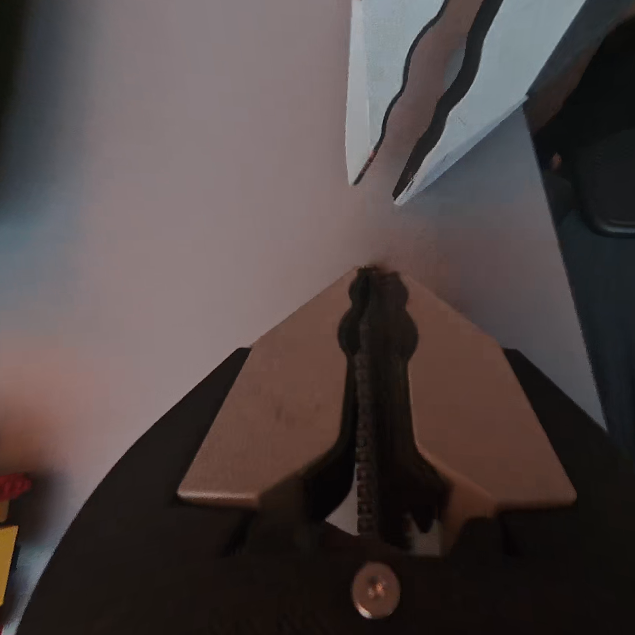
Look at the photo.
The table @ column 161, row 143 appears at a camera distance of 216 millimetres.
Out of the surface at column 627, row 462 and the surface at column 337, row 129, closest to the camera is the surface at column 627, row 462.
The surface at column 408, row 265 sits 185 millimetres from the camera.
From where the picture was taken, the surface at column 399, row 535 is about 157 millimetres away.
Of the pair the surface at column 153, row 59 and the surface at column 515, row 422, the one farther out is the surface at column 153, row 59.
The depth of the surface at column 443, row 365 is 87 millimetres.
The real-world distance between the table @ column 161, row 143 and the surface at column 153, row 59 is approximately 53 millimetres.
